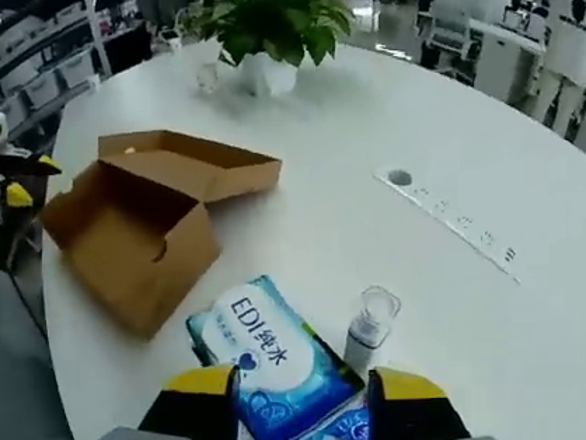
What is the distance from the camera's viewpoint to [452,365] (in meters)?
0.250

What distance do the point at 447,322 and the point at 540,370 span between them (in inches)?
5.56

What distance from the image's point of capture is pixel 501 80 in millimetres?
2103

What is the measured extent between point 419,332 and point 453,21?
3.295m

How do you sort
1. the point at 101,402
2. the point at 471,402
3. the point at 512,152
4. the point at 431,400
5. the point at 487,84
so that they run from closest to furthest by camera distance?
the point at 431,400
the point at 471,402
the point at 101,402
the point at 512,152
the point at 487,84

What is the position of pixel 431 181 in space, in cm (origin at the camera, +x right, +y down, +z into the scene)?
(22.6, -6.5, 44.9)

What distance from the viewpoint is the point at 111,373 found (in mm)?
269

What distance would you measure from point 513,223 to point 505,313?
0.169 metres

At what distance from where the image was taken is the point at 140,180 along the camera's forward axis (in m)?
0.378

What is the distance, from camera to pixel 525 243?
34.4cm

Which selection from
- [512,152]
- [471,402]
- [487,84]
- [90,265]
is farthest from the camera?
[487,84]

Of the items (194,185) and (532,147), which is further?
(532,147)

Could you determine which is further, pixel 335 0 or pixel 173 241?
pixel 335 0

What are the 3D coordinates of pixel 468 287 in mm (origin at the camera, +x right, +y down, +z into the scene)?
(214, 82, 310)

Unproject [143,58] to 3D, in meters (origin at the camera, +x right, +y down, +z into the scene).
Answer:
(-1.368, -1.486, 2.164)

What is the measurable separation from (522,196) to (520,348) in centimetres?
29.2

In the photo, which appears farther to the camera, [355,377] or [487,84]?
[487,84]

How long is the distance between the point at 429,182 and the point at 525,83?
9.917 ft

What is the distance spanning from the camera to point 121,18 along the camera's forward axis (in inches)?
159.63

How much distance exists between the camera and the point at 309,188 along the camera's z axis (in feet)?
1.492

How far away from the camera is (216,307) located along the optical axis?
0.256m

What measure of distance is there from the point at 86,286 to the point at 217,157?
305mm

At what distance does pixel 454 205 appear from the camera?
1.337 feet
